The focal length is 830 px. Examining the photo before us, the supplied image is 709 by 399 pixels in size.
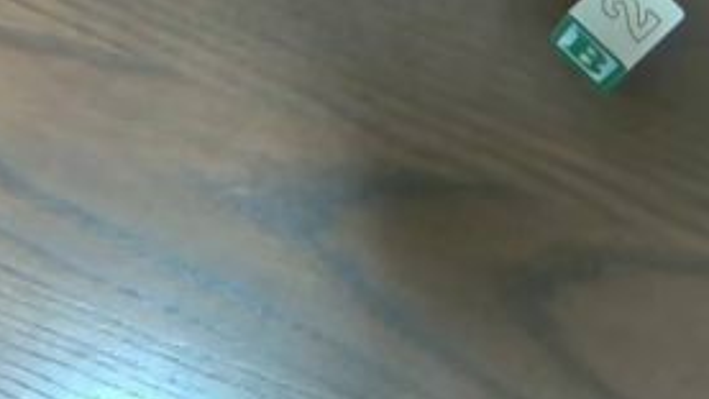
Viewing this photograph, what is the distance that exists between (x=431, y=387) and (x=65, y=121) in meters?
0.175

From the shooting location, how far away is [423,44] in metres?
0.332

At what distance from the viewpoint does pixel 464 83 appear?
33.1 cm

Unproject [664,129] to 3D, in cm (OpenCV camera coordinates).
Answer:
(11.8, -2.7, 33.1)

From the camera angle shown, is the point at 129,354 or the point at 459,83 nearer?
the point at 129,354

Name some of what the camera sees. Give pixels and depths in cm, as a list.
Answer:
- green-marked cube (618, 26): 30.5 cm

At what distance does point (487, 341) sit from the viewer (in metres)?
0.317

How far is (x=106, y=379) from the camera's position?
308 millimetres

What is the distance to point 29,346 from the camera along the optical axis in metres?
0.308

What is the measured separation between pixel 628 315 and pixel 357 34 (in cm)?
14.8

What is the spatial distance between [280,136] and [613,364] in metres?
0.150

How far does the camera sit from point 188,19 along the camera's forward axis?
0.329 m

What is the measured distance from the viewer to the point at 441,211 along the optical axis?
323mm

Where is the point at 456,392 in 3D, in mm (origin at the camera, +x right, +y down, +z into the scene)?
(37, 71, 314)

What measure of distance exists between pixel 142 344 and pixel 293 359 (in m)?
0.057

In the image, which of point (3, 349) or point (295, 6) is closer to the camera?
point (3, 349)

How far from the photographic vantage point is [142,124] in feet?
1.058
